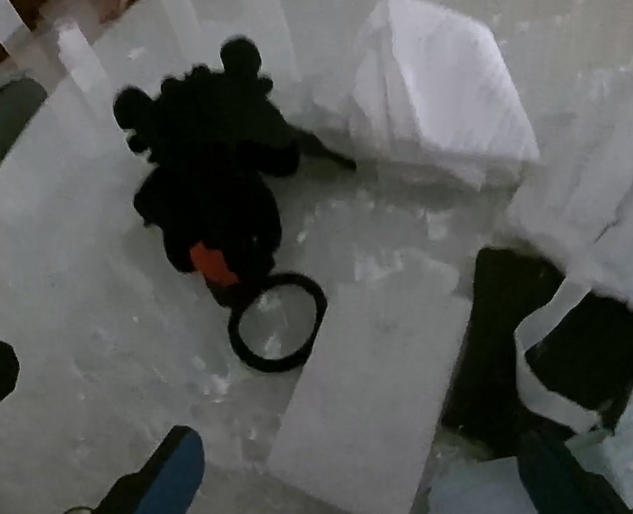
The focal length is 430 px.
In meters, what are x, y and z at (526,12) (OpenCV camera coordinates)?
(0.165, -0.211, 0.282)

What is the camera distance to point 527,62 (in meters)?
0.246

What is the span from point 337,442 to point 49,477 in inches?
6.40

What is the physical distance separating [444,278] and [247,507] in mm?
129

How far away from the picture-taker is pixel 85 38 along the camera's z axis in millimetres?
1554

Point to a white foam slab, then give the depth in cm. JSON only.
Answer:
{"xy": [376, 395], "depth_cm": 15.8}

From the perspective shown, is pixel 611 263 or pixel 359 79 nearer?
pixel 611 263

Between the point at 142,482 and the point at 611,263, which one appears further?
the point at 611,263

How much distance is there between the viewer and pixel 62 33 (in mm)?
1751

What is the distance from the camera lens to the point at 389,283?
7.28 inches

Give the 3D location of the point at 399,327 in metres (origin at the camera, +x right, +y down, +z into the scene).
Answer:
(0.033, 0.028, 0.168)

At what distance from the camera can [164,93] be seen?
0.712 ft

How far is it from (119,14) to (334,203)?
1.884m

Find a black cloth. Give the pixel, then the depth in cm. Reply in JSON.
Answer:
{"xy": [596, 353], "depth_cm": 13.5}

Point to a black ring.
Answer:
(278, 322)

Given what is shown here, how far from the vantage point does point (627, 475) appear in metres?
0.119

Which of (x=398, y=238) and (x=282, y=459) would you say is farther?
(x=398, y=238)

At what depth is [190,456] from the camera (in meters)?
0.097

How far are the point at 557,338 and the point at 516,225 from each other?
57 millimetres

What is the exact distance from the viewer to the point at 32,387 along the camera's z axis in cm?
20.4
